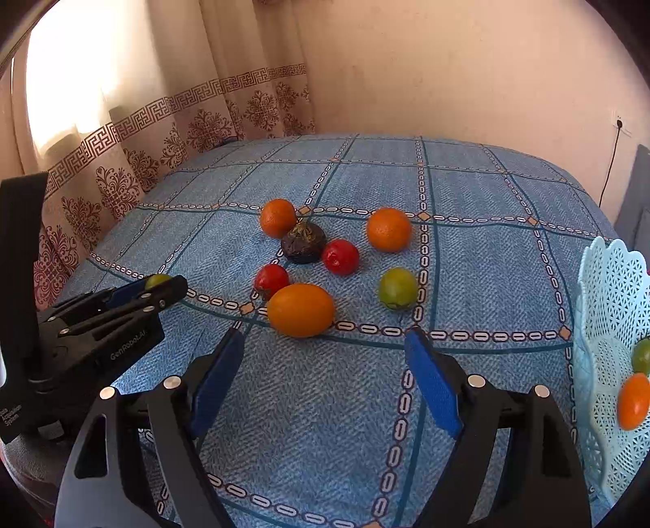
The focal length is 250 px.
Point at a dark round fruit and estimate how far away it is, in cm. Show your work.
Position in the image: (303, 244)
Opposite edges: (288, 259), (321, 229)
Apparent span = sqrt((321 - 288)**2 + (259 - 229)**2) = 45 px
Physical span ~ 3.8 cm
Depth = focal length * physical span / apparent span = 250 * 3.8 / 45 = 21.1 cm
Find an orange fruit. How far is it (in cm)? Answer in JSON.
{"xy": [389, 226], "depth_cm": 19.1}
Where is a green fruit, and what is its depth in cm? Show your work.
Position in the image: (398, 284)
Opposite edges: (398, 267), (398, 310)
Apparent span = 310 - 267 = 43 px
Physical span ~ 2.8 cm
Depth = focal length * physical span / apparent span = 250 * 2.8 / 43 = 16.3 cm
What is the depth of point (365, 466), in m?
0.10
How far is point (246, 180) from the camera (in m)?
0.34
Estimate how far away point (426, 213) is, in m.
0.23
